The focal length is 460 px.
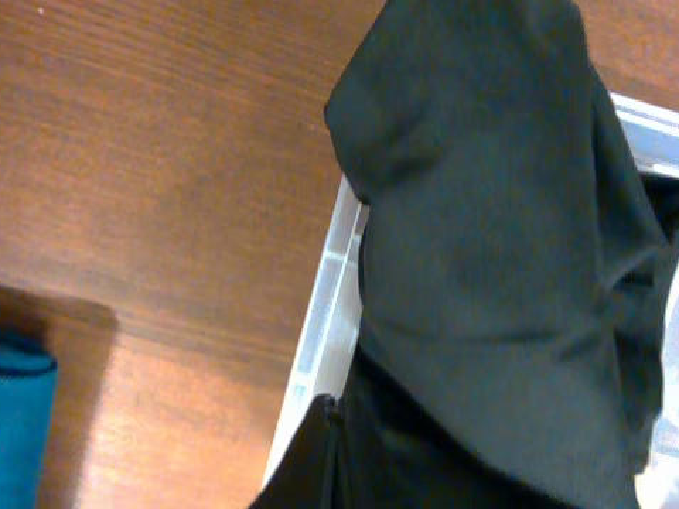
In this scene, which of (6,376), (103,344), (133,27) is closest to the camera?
(6,376)

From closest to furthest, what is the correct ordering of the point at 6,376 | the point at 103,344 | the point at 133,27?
the point at 6,376 < the point at 133,27 < the point at 103,344

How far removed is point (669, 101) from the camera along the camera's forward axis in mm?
311

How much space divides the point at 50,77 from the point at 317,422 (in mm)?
310

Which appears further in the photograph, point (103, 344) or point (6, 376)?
point (103, 344)

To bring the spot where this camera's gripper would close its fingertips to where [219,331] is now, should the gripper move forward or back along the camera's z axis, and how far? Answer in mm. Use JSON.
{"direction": "forward", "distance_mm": 218}

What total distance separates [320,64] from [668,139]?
9.59 inches

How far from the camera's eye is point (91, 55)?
29.0 centimetres

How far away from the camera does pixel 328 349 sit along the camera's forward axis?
31.8 centimetres

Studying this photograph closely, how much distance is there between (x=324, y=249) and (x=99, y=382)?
178 mm

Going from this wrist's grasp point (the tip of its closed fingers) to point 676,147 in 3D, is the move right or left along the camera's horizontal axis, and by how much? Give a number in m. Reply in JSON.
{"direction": "right", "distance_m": 0.234}

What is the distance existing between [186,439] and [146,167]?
0.188 meters

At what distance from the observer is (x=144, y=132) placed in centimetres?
29.7

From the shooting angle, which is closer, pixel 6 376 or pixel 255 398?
pixel 6 376

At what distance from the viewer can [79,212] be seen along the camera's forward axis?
11.79 inches

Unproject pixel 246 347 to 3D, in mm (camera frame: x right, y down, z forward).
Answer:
(-63, 64, 316)

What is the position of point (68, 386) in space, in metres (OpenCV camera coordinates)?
(-0.184, 0.090, 0.311)

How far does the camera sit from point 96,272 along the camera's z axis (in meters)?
0.304

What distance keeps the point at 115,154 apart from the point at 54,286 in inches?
3.80

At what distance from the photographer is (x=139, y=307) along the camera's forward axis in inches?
12.14

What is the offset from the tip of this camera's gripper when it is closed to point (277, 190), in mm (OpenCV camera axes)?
(-40, -77, 210)

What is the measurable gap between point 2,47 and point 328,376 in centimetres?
29.8

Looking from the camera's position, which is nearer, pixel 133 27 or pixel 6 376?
pixel 6 376

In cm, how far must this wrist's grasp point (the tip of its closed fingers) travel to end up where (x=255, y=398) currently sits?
24.2

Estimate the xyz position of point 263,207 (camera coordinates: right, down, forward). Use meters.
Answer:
(-0.050, -0.031, 0.306)

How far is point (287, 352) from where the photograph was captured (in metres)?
0.318

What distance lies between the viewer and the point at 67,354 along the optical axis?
0.309 meters
